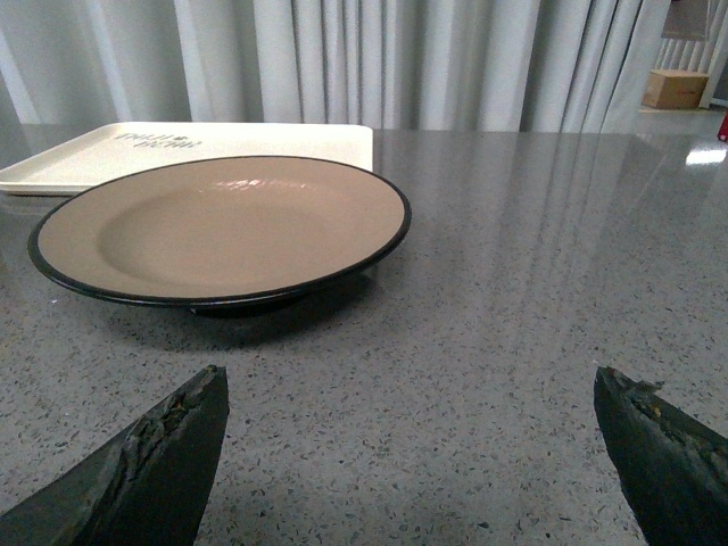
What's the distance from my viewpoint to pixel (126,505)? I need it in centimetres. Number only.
6.6

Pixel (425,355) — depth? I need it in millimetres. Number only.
240

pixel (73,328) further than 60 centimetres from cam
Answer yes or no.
no

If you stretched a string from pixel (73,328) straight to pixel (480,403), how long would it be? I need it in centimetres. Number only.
22.5

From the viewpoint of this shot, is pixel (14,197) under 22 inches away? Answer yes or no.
yes

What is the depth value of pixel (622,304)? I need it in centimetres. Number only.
28.8

